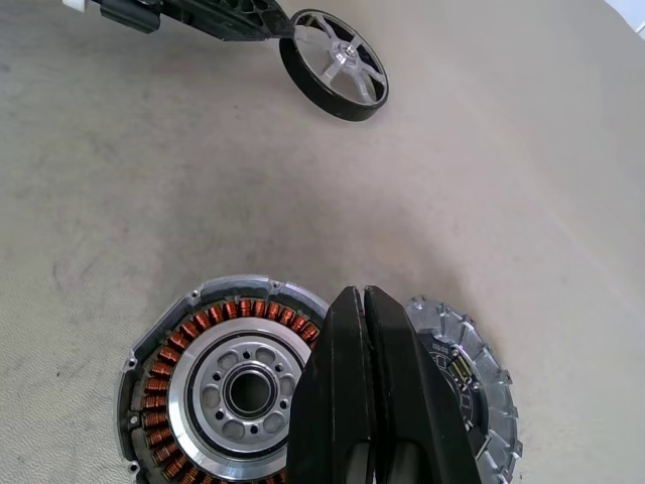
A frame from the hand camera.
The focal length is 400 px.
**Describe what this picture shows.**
Black gripper fingers point over a pale grey surface, with a round motor part with copper coils on the left, a silver round housing on the right, and a black-rimmed wheel on a black arm at the top.

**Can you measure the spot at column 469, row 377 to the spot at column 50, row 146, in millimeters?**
233mm

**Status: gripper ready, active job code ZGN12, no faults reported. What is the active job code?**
ZGN12

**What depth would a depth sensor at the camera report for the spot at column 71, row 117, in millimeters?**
205mm

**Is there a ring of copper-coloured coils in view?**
Yes, there is.

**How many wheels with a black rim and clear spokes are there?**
There is one.

